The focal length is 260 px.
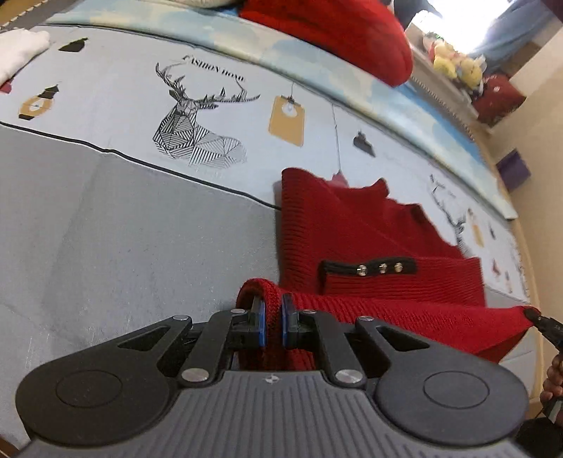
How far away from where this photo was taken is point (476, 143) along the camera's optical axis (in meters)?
1.156

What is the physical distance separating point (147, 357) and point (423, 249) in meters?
0.434

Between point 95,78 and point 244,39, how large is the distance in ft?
1.213

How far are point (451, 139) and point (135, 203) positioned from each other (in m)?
1.067

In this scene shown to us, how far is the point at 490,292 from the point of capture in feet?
1.644

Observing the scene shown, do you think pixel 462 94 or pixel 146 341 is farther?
pixel 462 94

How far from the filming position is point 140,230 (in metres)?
0.233

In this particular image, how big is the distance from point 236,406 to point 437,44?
5.847ft

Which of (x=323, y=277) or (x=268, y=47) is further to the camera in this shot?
(x=268, y=47)

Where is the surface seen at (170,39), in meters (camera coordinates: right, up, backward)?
(-0.217, 0.402, -0.393)

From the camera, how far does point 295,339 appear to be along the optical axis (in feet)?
0.333

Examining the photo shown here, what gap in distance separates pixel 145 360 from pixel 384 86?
0.903 metres

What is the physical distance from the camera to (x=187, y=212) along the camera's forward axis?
0.264 meters

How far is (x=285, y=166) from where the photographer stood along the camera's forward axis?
354 mm

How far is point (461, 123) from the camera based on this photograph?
1.173 meters

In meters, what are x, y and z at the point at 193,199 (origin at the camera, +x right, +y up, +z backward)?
(-0.090, 0.041, -0.273)

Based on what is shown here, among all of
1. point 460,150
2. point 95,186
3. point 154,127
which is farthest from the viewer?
point 460,150

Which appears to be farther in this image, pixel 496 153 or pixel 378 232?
pixel 496 153

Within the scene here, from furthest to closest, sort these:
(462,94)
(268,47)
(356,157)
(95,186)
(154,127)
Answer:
(462,94)
(268,47)
(356,157)
(154,127)
(95,186)

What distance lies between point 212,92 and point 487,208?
979 mm

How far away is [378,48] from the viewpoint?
0.594 m

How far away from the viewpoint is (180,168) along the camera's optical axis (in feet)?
0.924

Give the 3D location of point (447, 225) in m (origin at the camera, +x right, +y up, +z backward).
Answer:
(0.385, 0.027, -0.509)
